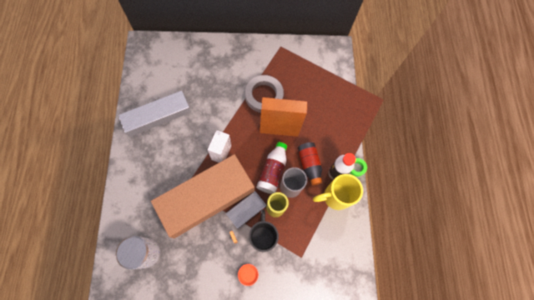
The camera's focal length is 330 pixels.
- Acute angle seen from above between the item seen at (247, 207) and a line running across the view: 39°
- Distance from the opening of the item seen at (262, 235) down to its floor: 8.4 centimeters
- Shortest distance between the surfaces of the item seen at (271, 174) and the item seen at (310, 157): 3.0 centimeters
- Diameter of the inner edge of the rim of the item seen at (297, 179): 5.8 centimeters
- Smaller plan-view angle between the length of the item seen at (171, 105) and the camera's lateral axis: 25°
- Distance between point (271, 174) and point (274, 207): 9.5 centimeters
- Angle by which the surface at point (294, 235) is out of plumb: 90°
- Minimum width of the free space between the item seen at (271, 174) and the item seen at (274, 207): 1.0 centimeters
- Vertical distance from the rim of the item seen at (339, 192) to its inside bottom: 9.9 centimeters
